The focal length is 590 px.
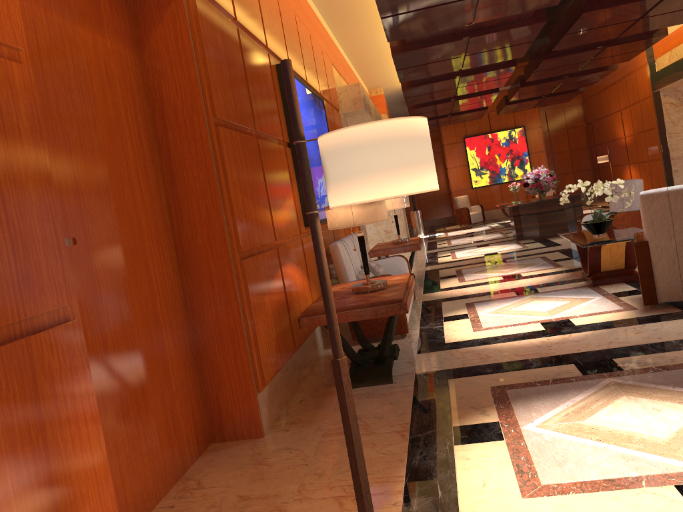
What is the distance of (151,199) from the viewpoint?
3.28 meters

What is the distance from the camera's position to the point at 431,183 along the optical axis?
1510 millimetres

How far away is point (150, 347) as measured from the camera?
3.00 m

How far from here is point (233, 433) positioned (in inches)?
137

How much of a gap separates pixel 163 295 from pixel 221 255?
0.40 meters

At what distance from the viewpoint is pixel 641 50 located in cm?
1166

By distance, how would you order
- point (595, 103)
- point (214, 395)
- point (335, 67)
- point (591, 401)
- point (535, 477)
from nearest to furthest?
point (535, 477) → point (591, 401) → point (214, 395) → point (335, 67) → point (595, 103)

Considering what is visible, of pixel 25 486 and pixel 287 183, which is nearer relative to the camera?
pixel 25 486

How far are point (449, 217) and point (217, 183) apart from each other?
19.4 m

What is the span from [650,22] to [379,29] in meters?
4.30

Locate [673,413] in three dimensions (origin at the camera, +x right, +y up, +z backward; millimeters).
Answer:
(1590, -864, -2825)

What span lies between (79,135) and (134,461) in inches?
59.3

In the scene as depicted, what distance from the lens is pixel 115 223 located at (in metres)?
2.87

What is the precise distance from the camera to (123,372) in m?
2.72

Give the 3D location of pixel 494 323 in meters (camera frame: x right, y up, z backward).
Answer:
(1.36, -0.81, -5.26)

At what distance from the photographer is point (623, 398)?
3.10 metres

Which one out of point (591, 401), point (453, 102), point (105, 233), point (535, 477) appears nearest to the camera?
point (535, 477)

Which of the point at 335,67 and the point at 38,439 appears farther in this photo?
the point at 335,67

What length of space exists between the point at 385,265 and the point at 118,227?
14.3 feet

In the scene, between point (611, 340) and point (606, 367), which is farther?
point (611, 340)

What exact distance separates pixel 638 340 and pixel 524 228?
7.82m

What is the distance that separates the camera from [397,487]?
101 inches

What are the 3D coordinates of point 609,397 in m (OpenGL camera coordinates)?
(1.43, -0.88, -3.15)
